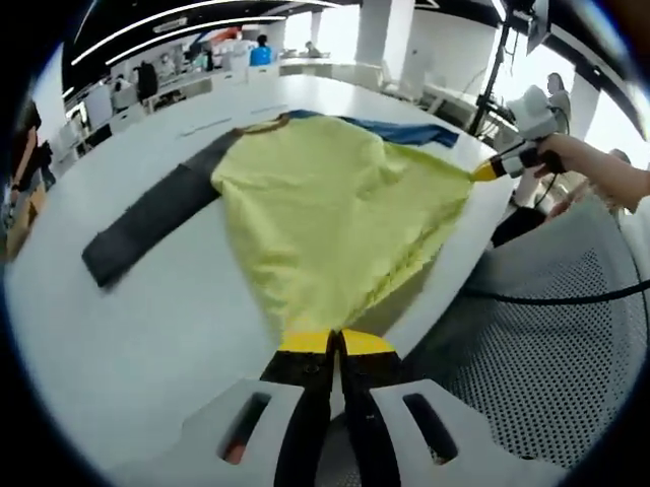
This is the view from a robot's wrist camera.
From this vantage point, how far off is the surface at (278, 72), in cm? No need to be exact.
182 cm
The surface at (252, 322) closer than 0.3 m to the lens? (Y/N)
Y
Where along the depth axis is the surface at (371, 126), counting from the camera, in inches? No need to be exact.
16 in
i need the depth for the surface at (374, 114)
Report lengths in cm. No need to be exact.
50 cm
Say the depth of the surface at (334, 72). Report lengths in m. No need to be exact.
2.23 m
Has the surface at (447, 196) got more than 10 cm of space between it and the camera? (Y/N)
Y
